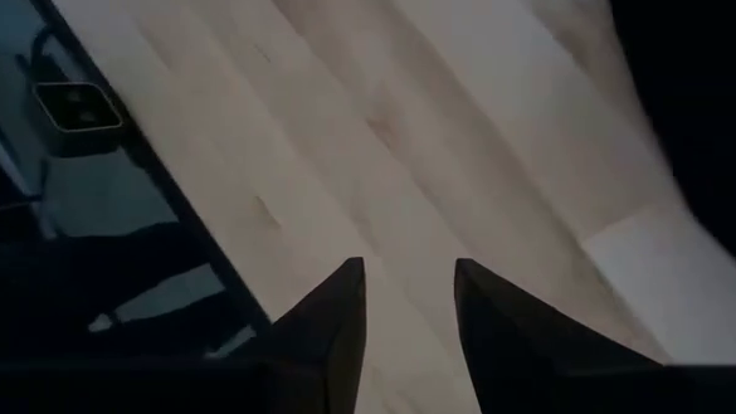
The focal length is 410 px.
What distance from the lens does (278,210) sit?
10.49 inches

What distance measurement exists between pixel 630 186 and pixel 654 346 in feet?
0.247

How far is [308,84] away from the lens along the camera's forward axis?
235mm

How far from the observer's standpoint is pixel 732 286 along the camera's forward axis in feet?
0.545

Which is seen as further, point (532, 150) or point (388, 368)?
point (388, 368)

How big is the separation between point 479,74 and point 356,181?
0.088m

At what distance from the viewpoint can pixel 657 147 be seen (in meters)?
0.166

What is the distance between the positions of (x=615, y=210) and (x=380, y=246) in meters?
0.120

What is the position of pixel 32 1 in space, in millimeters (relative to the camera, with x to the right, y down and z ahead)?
(-276, -168, 333)

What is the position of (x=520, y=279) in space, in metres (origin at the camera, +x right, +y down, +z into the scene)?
(0.077, 0.037, 0.205)

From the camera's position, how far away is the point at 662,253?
17.4cm

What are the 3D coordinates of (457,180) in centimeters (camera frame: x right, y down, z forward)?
(4.6, -1.3, 20.8)

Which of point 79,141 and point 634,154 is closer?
point 634,154

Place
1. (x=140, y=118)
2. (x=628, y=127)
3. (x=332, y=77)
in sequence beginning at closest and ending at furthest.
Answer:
(x=628, y=127) < (x=332, y=77) < (x=140, y=118)

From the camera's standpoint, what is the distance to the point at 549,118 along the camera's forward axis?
7.19 inches

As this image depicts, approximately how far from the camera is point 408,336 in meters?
0.243

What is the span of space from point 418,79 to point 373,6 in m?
0.045

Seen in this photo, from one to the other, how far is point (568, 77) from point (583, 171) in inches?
1.66

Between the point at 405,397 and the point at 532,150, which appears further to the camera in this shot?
the point at 405,397

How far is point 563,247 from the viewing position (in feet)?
0.631

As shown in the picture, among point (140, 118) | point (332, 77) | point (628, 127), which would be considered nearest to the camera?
point (628, 127)

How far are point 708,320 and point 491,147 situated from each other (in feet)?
0.390

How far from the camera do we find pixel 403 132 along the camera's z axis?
0.707ft
